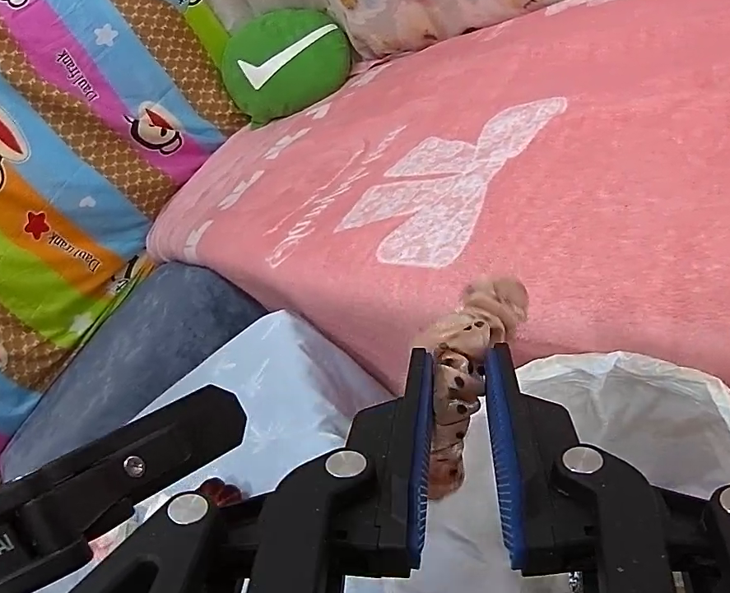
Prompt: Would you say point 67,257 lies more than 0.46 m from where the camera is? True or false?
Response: True

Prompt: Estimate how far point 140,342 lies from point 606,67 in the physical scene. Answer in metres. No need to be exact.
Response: 0.90 m

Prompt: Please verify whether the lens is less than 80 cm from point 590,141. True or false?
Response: True

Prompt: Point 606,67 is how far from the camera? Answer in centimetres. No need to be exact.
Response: 51 cm

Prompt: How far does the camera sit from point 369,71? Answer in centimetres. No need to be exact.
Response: 119 cm

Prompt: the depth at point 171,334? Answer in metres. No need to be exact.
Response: 0.90 m

